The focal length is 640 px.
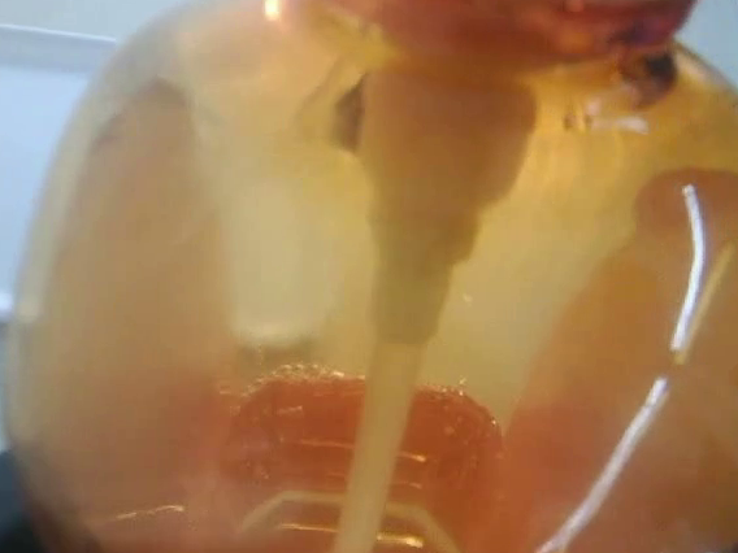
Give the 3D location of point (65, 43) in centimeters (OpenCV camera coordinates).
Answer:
(-18.2, -14.1, 38.8)

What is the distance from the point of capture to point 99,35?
394mm

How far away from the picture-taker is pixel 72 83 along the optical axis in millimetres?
366

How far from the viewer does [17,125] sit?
1.130 feet

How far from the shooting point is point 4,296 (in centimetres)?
28.0

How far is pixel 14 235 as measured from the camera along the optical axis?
30.1cm

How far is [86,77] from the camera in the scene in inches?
14.49

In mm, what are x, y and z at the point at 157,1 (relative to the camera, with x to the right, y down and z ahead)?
(-137, -179, 416)

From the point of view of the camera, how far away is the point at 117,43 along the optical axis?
38.7 centimetres

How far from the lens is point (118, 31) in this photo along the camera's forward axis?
0.396 metres

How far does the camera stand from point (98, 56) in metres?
0.380
